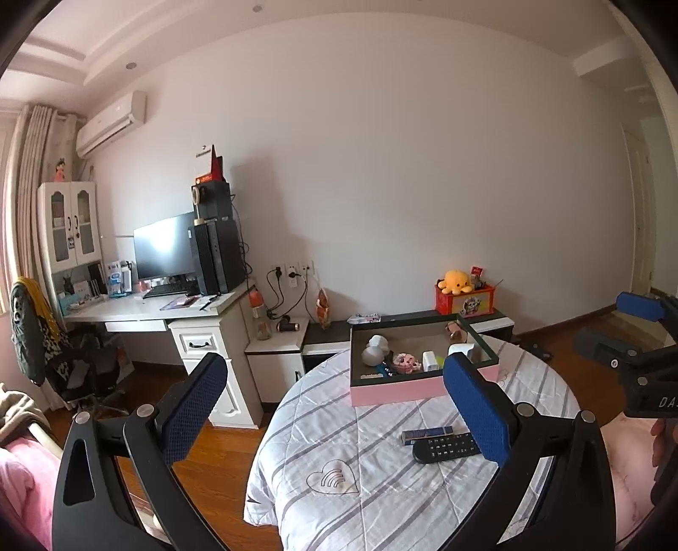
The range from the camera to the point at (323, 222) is 1.47 meters.
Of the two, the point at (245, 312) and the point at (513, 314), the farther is the point at (513, 314).
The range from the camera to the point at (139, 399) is 1.37 meters.
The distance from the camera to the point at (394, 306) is 1.56 meters.
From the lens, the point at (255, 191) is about 1.44 meters away.
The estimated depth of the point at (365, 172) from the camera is 1.40 meters.
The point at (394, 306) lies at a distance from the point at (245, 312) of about 0.87 meters.
